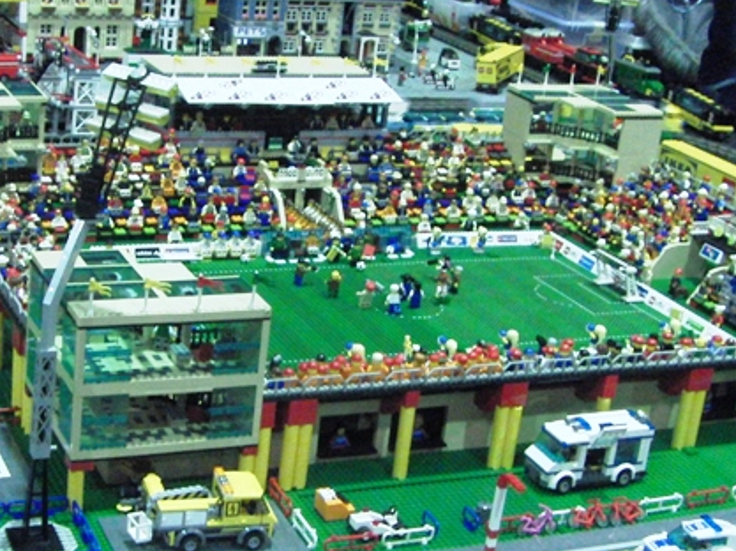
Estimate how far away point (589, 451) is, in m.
1.740
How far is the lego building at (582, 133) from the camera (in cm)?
268.8
